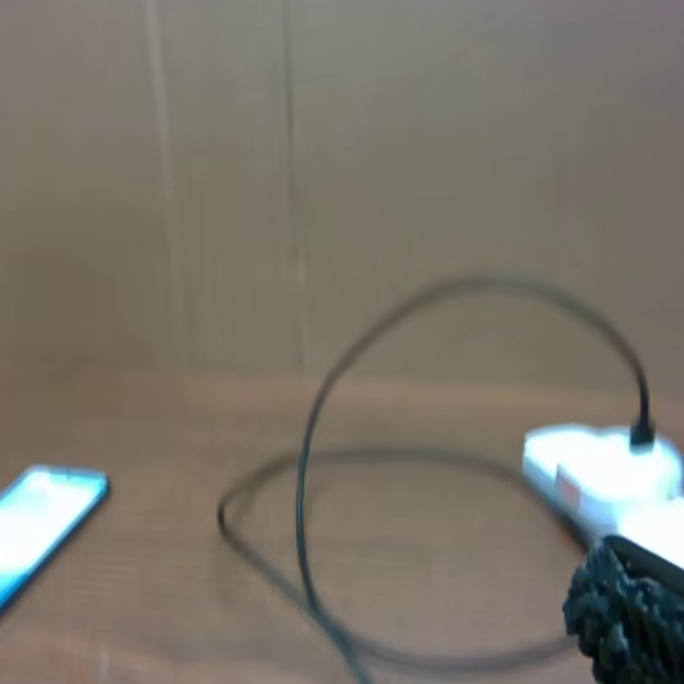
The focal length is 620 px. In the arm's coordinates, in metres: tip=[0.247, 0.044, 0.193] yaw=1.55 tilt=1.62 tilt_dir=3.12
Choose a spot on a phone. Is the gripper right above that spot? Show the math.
Phone: at (33, 515)
Going straight down, the gripper lands: below the picture
Gap right in the picture: about -0.198 m
Gap up in the picture: about 0.285 m
Picture right, in the arm's axes = (cos(yaw), sin(yaw)) = (cos(1.55), sin(1.55)) = (0.021, 1.000)
Picture up, in the arm's axes = (-sin(yaw), cos(yaw)) = (-1.000, 0.021)
Move = gap right * picture right + gap up * picture up = -0.198 * (0.021, 1.000) + 0.285 * (-1.000, 0.021) = (-0.289, -0.192) m
New position = tip + move = (0.247, 0.044) + (-0.289, -0.192) = (-0.042, -0.148) m
Distance to move = sqrt((-0.289)^2 + (-0.192)^2) = 0.347 m
Lined up (within 0.02 m)? 0.347 >= 0.02, so no
